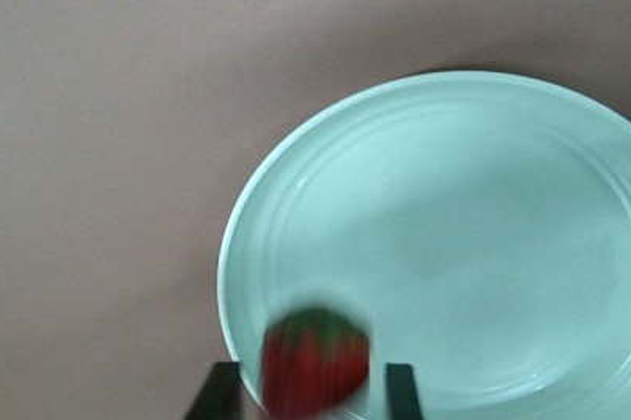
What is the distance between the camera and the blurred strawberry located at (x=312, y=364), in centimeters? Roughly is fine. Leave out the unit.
23
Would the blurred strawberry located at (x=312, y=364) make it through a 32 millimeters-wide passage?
no
